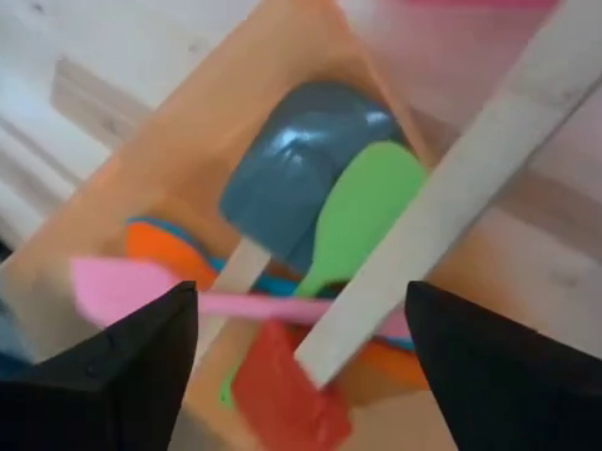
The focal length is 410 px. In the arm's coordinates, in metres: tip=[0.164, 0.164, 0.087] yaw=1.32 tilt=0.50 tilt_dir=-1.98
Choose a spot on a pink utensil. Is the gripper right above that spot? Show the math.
Pink utensil: pixel (118, 283)
Where the gripper would land: (370, 233)
Gap right in the image: about -0.136 m
Gap up in the image: about -0.046 m
Image right, in the arm's axes = (cos(yaw), sin(yaw)) = (cos(1.32), sin(1.32)) = (0.248, 0.969)
Image up, in the arm's axes = (-sin(yaw), cos(yaw)) = (-0.969, 0.248)
Move = gap right * image right + gap up * image up = -0.136 * (0.248, 0.969) + (-0.046) * (-0.969, 0.248) = (0.011, -0.143) m
Goal = tip + move = (0.164, 0.164) + (0.011, -0.143) = (0.175, 0.021) m
Distance to move = sqrt(0.011^2 + (-0.143)^2) = 0.143 m
Lined up (within 0.02 m)? 0.143 >= 0.02, so no
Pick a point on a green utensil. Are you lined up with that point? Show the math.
Green utensil: pixel (380, 182)
Where the gripper would land: (370, 233)
Gap right in the image: about 0.002 m
Gap up in the image: about 0.021 m
Image right, in the arm's axes = (cos(yaw), sin(yaw)) = (cos(1.32), sin(1.32)) = (0.248, 0.969)
Image up, in the arm's axes = (-sin(yaw), cos(yaw)) = (-0.969, 0.248)
Move = gap right * image right + gap up * image up = 0.002 * (0.248, 0.969) + 0.021 * (-0.969, 0.248) = (-0.020, 0.007) m
Goal = tip + move = (0.164, 0.164) + (-0.020, 0.007) = (0.144, 0.171) m
Distance to move = sqrt((-0.020)^2 + 0.007^2) = 0.021 m
Lined up (within 0.02 m)? 0.021 >= 0.02, so no
